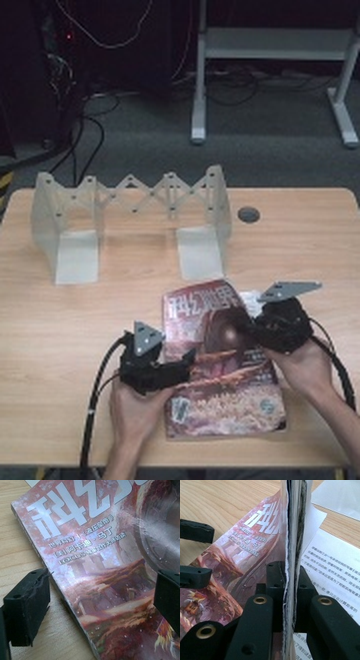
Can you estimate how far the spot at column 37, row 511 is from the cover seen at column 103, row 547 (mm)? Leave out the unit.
69

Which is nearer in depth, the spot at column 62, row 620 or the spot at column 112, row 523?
spot at column 62, row 620

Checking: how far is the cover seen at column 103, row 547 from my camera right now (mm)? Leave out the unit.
120

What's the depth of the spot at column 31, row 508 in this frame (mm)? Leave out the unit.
142

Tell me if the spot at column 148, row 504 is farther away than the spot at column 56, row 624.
Yep

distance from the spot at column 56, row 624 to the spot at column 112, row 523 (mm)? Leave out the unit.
85

